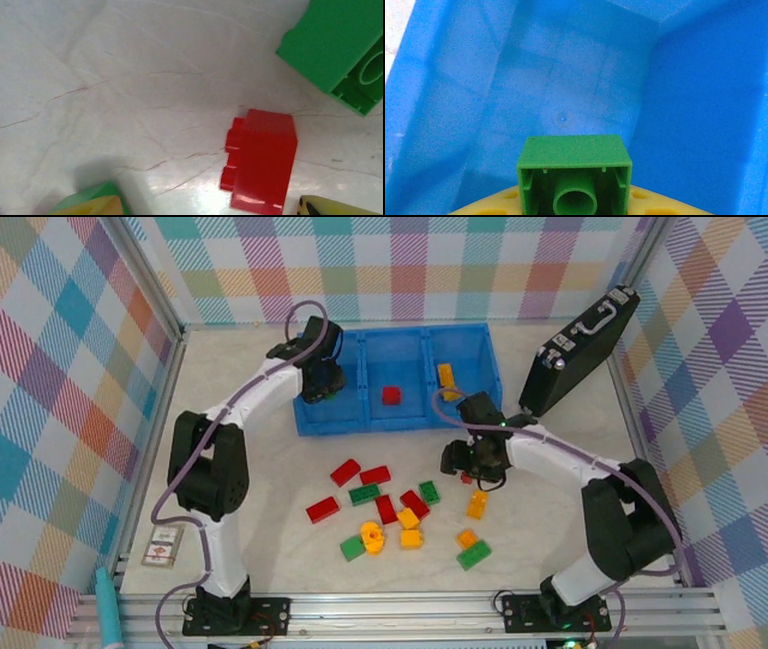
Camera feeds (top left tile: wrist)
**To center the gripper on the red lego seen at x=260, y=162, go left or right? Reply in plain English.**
The lateral correction needed for the red lego seen at x=260, y=162 is to the right.

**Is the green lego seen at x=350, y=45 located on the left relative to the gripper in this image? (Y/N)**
N.

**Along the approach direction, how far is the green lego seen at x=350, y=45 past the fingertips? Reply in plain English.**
The approach depth from the fingertips to the green lego seen at x=350, y=45 is about 1.6 cm.

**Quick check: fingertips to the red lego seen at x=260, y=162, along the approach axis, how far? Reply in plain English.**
The approach-axis offset between the TCP and the red lego seen at x=260, y=162 is 1.1 cm.

